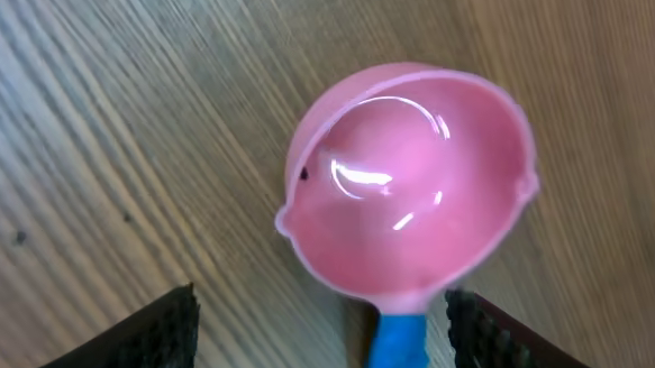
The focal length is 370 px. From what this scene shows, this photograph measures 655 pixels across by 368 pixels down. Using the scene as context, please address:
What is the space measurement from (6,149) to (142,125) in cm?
4.2

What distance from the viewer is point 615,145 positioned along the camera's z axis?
0.157 m

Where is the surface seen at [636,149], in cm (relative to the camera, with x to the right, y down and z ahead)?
(13.8, -1.5, 16.0)

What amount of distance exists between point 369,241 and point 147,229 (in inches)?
3.11

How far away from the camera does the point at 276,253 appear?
5.51 inches

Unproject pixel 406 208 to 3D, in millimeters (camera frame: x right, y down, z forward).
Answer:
(29, 9, 133)

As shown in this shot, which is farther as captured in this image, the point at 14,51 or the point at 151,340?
the point at 14,51

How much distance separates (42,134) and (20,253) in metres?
0.043

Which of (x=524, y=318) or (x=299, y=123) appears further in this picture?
(x=524, y=318)

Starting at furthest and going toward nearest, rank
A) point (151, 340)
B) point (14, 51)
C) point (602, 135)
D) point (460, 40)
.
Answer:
1. point (602, 135)
2. point (460, 40)
3. point (14, 51)
4. point (151, 340)

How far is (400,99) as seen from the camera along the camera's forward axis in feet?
0.387

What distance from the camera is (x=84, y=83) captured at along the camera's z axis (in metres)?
0.115

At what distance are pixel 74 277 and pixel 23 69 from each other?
0.071m

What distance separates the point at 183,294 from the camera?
0.091 meters

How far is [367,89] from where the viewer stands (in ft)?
0.302

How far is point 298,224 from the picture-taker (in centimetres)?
10.7

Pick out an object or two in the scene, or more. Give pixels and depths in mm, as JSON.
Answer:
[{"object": "pink scoop", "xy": [409, 181], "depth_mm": 132}]

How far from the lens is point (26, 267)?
12.6 cm
